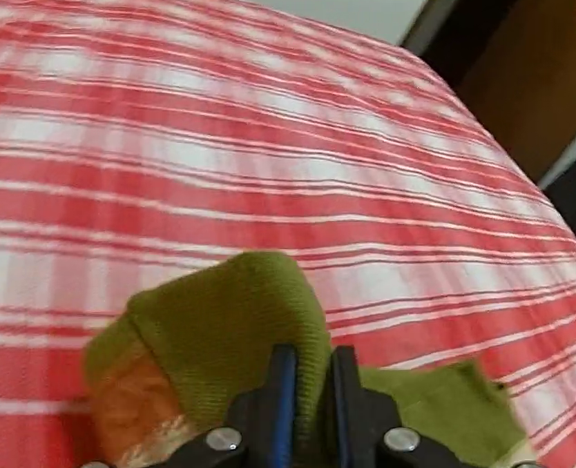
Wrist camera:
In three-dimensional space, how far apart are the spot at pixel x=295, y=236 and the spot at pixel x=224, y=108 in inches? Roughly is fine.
roughly 8 inches
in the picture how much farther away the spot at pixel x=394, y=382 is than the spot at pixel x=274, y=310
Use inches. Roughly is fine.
roughly 6 inches
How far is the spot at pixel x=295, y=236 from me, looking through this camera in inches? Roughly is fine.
roughly 15 inches
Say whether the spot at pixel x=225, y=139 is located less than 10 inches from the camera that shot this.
no
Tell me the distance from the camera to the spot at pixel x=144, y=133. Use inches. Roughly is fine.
roughly 15 inches
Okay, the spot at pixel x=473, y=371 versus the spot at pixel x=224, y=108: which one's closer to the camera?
the spot at pixel x=473, y=371
